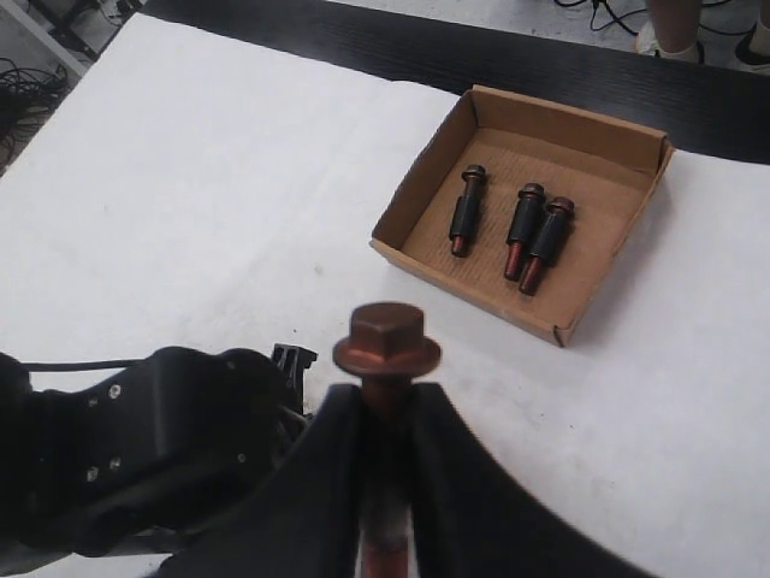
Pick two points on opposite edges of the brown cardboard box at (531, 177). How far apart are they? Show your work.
True size: about 15.7 cm
Edges: (463, 299), (572, 107)
Size in the image = sqrt((572 - 463)^2 + (299 - 107)^2) = 221 px
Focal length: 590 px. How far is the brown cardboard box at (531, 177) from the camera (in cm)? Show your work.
Depth = focal length * true size / size in the image = 590 * 15.7 / 221 = 41.9 cm
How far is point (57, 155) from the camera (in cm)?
69.3
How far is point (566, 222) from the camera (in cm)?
42.0
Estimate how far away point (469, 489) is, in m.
0.078
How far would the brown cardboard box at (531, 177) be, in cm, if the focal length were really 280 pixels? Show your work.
Depth = focal length * true size / size in the image = 280 * 15.7 / 221 = 19.9 cm
